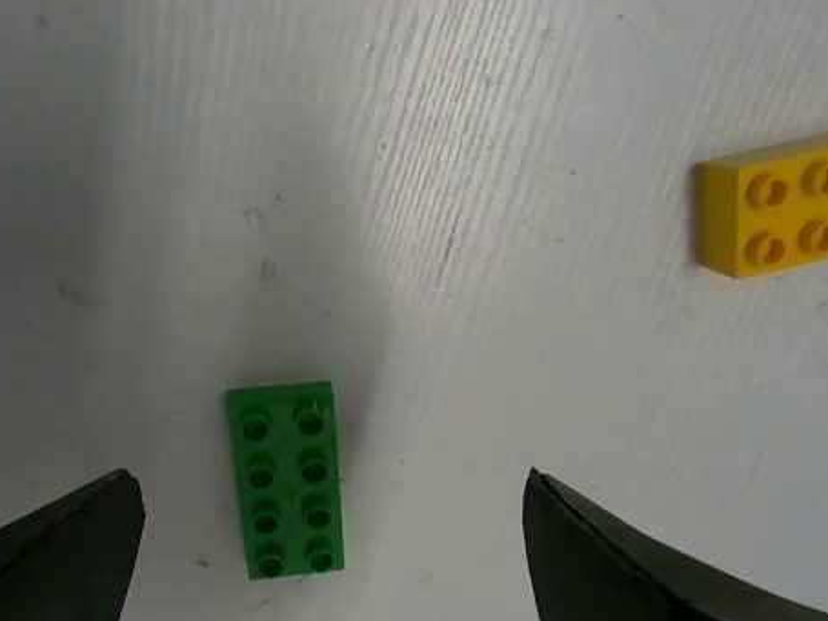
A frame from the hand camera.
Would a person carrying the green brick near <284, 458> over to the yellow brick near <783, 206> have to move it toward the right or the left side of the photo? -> Right
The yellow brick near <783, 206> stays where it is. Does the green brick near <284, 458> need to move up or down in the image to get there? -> Up
